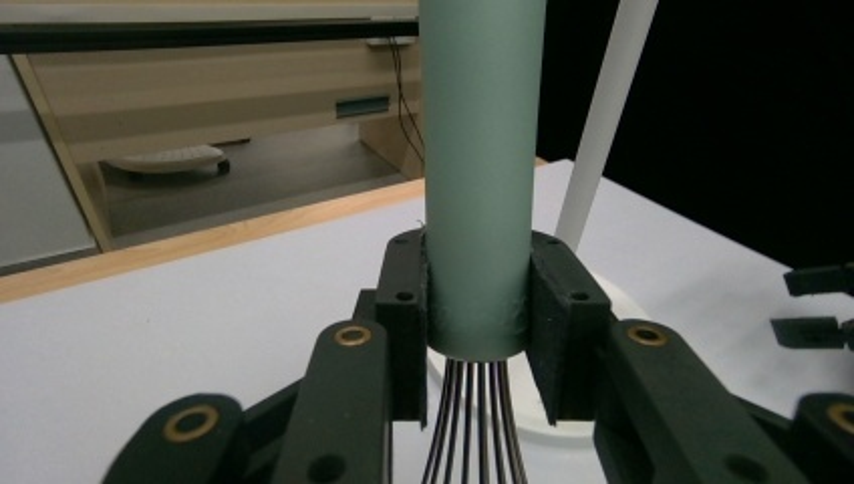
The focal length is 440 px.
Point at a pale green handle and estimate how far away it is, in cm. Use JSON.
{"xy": [482, 35], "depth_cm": 7.8}
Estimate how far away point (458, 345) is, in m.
0.09
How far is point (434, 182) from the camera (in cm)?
8.6
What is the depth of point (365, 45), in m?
1.45
